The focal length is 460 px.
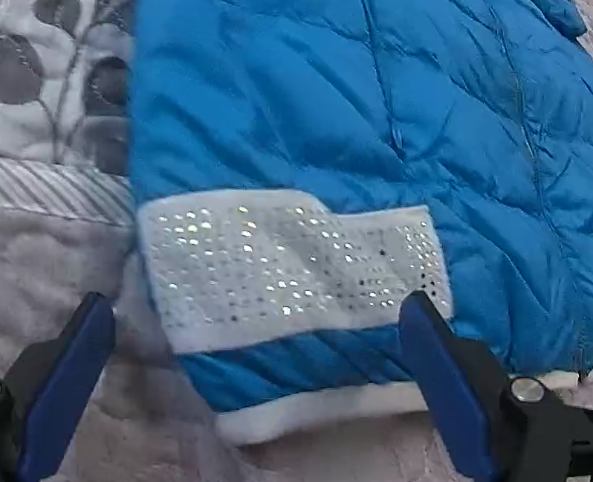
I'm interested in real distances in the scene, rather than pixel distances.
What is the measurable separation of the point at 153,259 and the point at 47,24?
0.111 meters

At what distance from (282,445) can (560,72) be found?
12.95 inches

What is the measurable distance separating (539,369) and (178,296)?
6.78 inches

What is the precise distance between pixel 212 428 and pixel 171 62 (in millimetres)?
118

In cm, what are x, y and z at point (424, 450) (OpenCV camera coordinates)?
(5.3, 8.6, 16.7)

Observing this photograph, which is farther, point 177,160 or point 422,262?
point 422,262

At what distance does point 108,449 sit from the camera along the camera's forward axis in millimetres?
115

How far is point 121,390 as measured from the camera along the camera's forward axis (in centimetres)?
12.3

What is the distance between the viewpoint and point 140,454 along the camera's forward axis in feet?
0.392

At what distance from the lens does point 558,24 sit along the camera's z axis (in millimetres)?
375

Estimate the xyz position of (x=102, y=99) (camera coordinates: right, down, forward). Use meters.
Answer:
(-0.070, -0.050, 0.149)

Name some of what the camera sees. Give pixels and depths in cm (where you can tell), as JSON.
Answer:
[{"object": "white sequinned cuff band", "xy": [292, 269]}, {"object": "blue puffer jacket", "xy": [329, 53], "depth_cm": 17.1}]

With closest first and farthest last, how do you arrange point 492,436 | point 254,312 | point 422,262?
1. point 492,436
2. point 254,312
3. point 422,262

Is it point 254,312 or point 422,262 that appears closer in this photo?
point 254,312

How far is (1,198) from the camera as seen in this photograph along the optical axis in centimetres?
12.0

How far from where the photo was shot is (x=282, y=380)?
0.123 metres

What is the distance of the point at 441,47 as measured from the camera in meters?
0.216

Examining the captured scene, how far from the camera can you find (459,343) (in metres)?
0.094
